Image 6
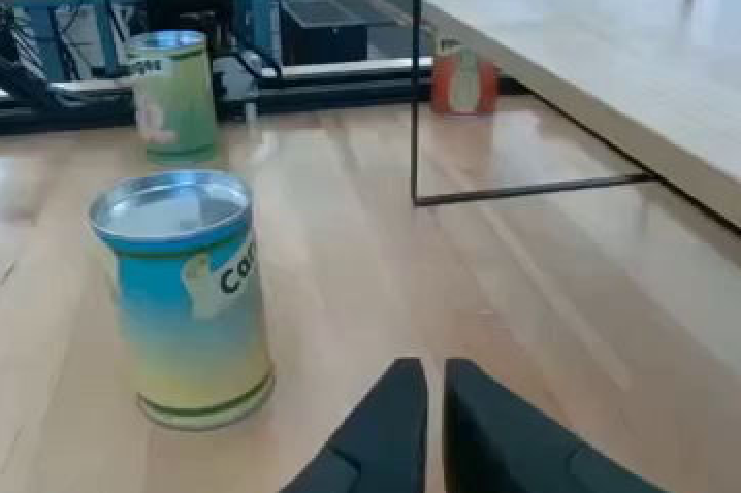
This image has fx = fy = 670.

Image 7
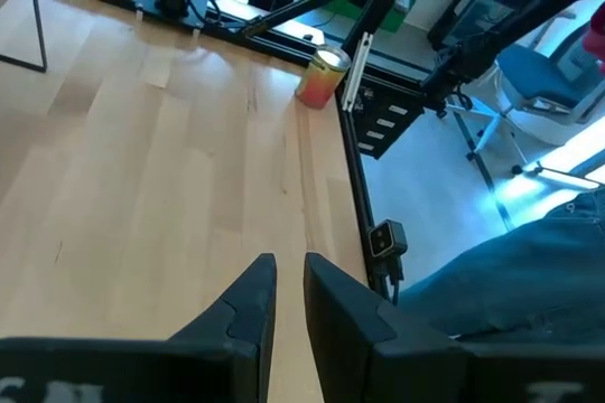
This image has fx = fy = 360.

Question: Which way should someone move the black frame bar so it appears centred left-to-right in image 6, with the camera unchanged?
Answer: left

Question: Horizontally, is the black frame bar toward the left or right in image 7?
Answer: left

